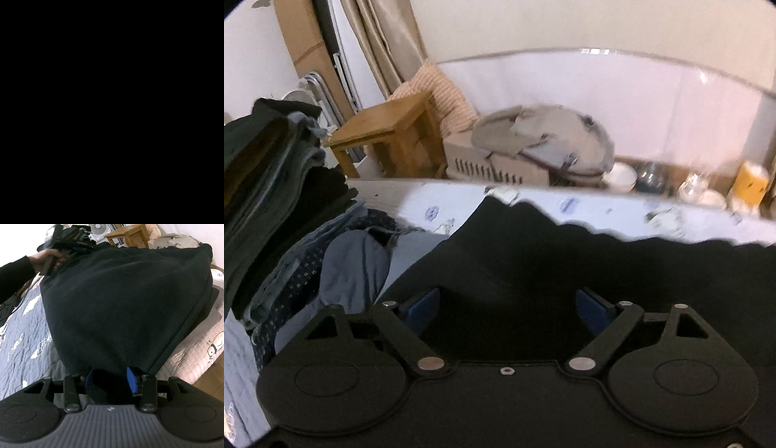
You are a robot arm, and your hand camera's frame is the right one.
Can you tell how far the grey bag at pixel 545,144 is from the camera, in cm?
67.6 cm

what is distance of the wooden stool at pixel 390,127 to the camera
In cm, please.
62.6 cm

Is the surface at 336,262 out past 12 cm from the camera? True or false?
True

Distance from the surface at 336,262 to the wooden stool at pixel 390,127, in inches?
20.1 in

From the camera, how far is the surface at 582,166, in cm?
66.3 cm

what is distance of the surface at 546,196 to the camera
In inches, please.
14.3 in

